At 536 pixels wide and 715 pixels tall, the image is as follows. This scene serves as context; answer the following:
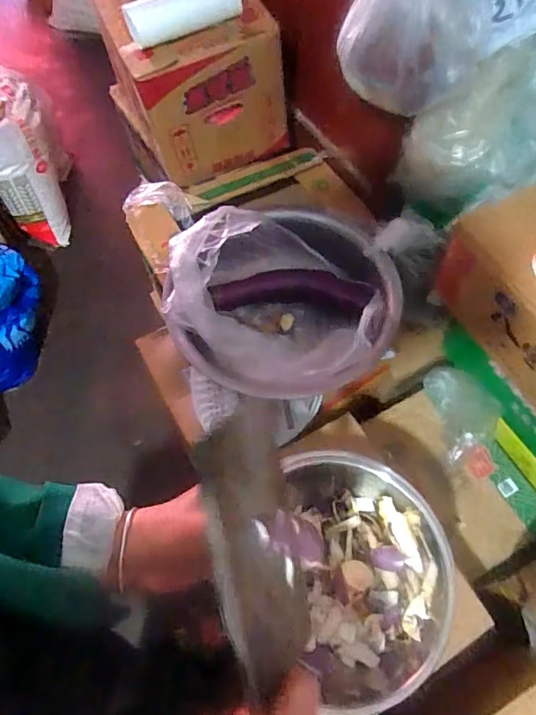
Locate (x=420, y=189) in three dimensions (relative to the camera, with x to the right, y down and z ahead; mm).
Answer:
(271, -301, 854)

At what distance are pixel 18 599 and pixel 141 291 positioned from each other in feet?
4.428

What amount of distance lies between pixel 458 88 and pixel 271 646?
66.1 centimetres

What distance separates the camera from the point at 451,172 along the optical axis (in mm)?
716

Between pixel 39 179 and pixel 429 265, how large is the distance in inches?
50.13

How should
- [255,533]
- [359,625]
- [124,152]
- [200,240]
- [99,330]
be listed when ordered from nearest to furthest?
[255,533] → [359,625] → [200,240] → [99,330] → [124,152]

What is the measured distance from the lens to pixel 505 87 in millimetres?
647

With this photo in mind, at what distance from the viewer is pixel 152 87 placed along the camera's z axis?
0.865m

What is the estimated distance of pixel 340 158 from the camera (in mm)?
1006

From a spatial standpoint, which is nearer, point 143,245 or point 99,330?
point 143,245

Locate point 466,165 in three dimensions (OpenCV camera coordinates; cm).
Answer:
(28.7, -27.8, 69.0)

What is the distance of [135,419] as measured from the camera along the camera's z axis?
1438 mm

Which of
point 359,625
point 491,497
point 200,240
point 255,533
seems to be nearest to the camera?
point 255,533

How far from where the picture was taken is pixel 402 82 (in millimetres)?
654

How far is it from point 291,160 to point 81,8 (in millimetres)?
1916

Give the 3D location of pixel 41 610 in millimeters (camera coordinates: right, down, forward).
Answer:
(-133, 148, 305)

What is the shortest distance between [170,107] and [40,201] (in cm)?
81.8

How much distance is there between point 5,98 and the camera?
1.403m

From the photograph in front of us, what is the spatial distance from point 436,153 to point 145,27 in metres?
0.560

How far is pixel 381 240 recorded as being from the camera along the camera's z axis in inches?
28.85

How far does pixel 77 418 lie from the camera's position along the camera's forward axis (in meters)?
1.418

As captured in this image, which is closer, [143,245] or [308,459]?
[308,459]

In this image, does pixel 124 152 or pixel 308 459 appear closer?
pixel 308 459
